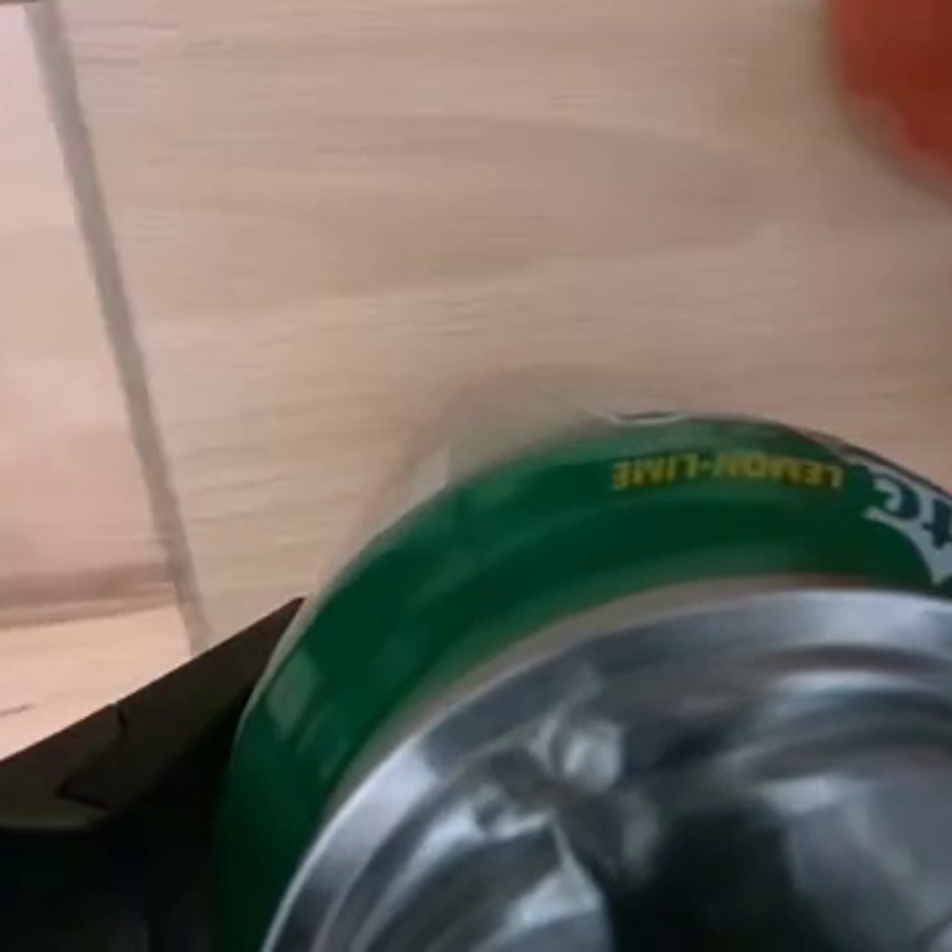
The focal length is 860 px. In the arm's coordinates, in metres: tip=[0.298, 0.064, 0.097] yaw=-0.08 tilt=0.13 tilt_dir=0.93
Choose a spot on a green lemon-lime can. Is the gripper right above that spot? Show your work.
Green lemon-lime can: at (712, 659)
Spot straight below the gripper: (606, 626)
Offset right in the image: about -0.003 m
Offset up in the image: about 0.020 m, after correcting for the viewing angle (in raw pixels, the point is below the landing spot)
Image right, in the arm's axes = (cos(yaw), sin(yaw)) = (cos(-0.08), sin(-0.08)) = (0.997, -0.080)
Image up, in the arm's axes = (-sin(yaw), cos(yaw)) = (0.080, 0.997)
Move = offset right * image right + offset up * image up = -0.003 * (0.997, -0.080) + 0.020 * (0.080, 0.997) = (-0.001, 0.020) m
Goal = tip + move = (0.298, 0.064) + (-0.001, 0.020) = (0.297, 0.084) m
Distance to move = sqrt((-0.001)^2 + 0.020^2) = 0.02002 m
Lined up (within 0.02 m)? 0.02002 >= 0.02, so no
